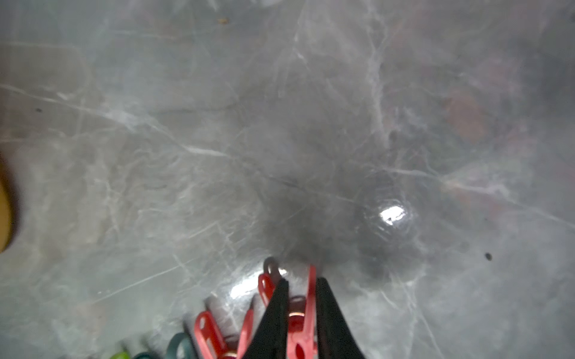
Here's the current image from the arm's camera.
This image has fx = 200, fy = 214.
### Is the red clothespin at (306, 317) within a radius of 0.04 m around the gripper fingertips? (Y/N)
Y

